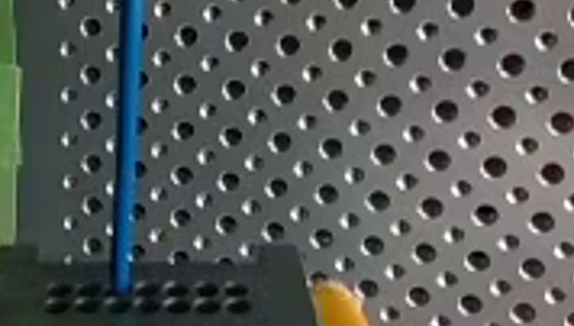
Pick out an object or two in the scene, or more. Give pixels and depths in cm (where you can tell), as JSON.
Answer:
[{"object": "blue cable", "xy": [133, 14]}, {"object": "black connector", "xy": [149, 305], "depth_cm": 11.8}]

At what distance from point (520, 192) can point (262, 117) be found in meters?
0.102

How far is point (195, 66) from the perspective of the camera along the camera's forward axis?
38.6 centimetres

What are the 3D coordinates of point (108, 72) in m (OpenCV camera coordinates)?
(-0.073, -0.037, 0.392)

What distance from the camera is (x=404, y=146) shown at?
1.270 ft

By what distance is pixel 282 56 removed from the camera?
1.246ft

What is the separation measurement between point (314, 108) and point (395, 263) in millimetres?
73

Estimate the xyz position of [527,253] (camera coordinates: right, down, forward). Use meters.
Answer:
(0.092, 0.035, 0.397)

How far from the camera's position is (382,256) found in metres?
0.406

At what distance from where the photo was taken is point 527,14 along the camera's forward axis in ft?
1.198

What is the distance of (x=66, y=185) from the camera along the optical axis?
41.6 cm

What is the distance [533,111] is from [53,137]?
0.627 feet

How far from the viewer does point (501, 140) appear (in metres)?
0.381

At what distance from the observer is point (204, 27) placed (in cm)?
37.9

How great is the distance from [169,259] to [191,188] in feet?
0.121

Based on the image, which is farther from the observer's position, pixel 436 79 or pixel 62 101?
pixel 62 101

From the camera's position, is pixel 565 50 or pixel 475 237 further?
pixel 475 237
